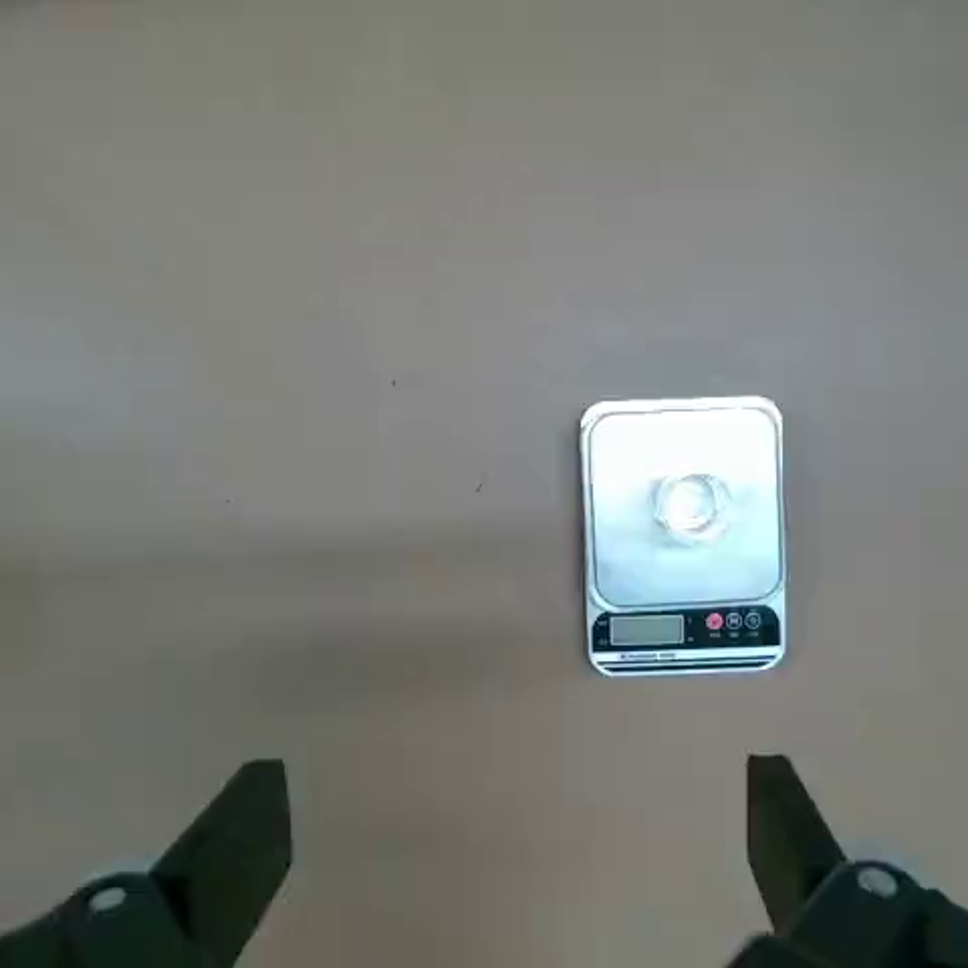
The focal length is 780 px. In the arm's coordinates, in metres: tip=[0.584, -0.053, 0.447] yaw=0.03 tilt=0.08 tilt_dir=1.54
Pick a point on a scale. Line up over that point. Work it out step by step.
Scale: at (682, 474)
Where the gripper would land: (555, 538)
Offset right in the picture ≈ 0.091 m
Offset up in the picture ≈ 0.048 m
Picture right, in the arm's axes = (cos(yaw), sin(yaw)) = (cos(0.03), sin(0.03)) = (1.000, 0.030)
Picture up, in the arm's axes = (-sin(yaw), cos(yaw)) = (-0.030, 1.000)
Move = offset right · picture right + offset up · picture up = 0.091 · (1.000, 0.030) + 0.048 · (-0.030, 1.000) = (0.090, 0.051) m
New position = tip + move = (0.584, -0.053) + (0.090, 0.051) = (0.674, -0.002) m
Distance to move = √(0.090² + 0.051²) = 0.103 m
Lined up already (within 0.02 m)? 0.103 ≥ 0.02, so no
